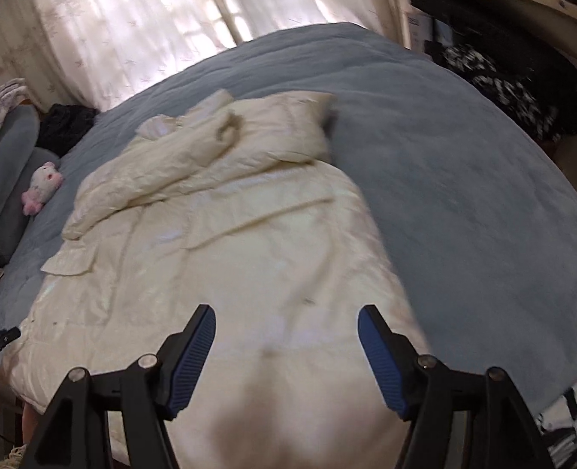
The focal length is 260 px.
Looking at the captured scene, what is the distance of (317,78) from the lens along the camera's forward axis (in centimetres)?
52.1

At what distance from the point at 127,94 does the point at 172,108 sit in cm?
92.1

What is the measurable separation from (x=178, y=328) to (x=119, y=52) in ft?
5.19

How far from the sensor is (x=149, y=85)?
1185 mm

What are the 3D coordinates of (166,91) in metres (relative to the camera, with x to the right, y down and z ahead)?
(-0.494, -0.584, 0.871)

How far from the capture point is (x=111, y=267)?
295 mm

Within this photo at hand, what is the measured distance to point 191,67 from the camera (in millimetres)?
1052

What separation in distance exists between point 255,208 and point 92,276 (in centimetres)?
26.3

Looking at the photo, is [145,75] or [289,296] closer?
[289,296]

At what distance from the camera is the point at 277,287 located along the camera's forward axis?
0.21 metres

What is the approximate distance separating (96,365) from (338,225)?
30.5 cm

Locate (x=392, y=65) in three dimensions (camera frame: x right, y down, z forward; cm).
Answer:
(24.1, -39.4, 48.5)

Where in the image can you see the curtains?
(149, 21)

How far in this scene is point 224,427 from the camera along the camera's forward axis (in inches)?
5.67

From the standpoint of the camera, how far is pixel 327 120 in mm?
396

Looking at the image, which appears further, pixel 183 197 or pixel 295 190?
pixel 183 197

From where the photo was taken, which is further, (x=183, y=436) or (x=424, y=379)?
(x=183, y=436)

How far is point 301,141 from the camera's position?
29.3 cm
